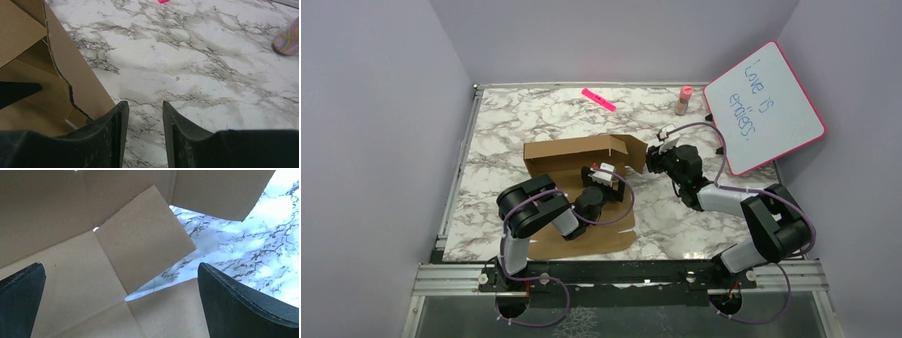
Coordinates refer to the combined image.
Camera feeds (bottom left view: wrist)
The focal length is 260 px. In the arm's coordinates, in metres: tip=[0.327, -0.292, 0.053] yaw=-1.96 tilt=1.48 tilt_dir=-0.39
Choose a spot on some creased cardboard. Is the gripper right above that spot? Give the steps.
Creased cardboard: pixel (74, 287)
Going straight down, the gripper lands at: (119, 294)
Offset right in the picture ≈ -0.031 m
Offset up in the picture ≈ 0.005 m
Picture right, in the arm's axes = (cos(yaw), sin(yaw)) = (cos(-1.96), sin(-1.96)) = (-0.379, -0.925)
Picture up, in the arm's axes = (-sin(yaw), cos(yaw)) = (0.925, -0.379)
Move = offset right × picture right + offset up × picture up = -0.031 × (-0.379, -0.925) + 0.005 × (0.925, -0.379) = (0.016, 0.027) m
New position = tip + move = (0.327, -0.292) + (0.016, 0.027) = (0.343, -0.265) m
Length of the move = √(0.016² + 0.027²) = 0.031 m
Lined up (within 0.02 m)? 0.031 ≥ 0.02, so no
